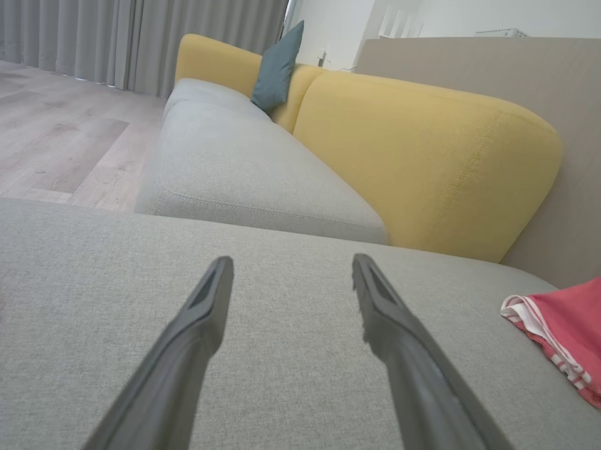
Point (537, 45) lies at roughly 872 millimetres from the camera.
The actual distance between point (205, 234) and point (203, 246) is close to 38 millimetres.
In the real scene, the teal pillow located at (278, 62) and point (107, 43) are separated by 2247 millimetres, point to point.
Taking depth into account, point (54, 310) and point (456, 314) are 404 millimetres apart.
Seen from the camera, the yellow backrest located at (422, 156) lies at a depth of 759 millimetres.
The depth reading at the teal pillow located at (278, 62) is 1794 millimetres.
